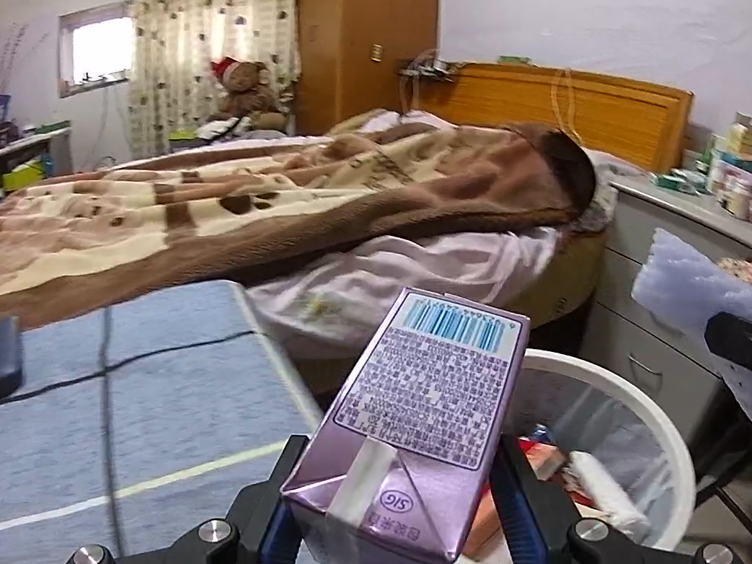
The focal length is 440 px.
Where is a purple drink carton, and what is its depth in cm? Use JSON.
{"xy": [383, 490], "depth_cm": 8.0}
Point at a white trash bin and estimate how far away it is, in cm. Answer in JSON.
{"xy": [588, 409], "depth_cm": 37.5}
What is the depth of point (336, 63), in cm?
179.0
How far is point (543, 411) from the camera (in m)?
0.403
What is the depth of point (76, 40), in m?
1.597
